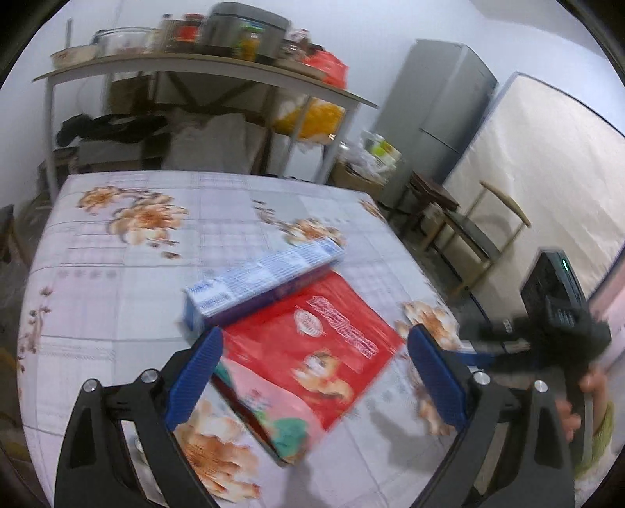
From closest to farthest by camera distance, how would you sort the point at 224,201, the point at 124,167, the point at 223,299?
1. the point at 223,299
2. the point at 224,201
3. the point at 124,167

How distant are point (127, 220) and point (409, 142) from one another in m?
1.900

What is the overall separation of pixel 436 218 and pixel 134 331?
5.250 ft

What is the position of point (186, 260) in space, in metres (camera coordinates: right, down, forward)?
(-0.157, -0.003, 0.270)

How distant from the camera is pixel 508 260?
122.0 cm

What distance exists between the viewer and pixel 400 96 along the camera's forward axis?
1.633m

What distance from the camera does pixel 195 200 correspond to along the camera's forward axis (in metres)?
0.364

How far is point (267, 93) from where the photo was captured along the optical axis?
1276 millimetres

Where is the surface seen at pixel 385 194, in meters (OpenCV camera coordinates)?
(0.602, -0.562, 1.872)

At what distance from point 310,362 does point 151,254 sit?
0.231 meters

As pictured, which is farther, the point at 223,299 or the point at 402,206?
the point at 402,206

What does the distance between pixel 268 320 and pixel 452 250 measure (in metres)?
1.772

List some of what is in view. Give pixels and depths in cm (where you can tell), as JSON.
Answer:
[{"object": "long blue-and-white box", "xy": [262, 281], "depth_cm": 22.7}, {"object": "red snack bag", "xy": [313, 352], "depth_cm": 24.0}, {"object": "grey refrigerator", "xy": [438, 106], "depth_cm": 132.8}, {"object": "bench", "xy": [117, 281], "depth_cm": 20.7}, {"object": "cluttered shelf", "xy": [203, 67]}, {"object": "wooden chair", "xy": [481, 235], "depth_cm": 120.5}]

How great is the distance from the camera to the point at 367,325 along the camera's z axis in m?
0.289

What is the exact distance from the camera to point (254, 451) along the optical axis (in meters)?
0.148

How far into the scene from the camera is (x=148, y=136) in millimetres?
712

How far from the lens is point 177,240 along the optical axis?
0.944ft

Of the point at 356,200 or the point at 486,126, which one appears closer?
the point at 356,200
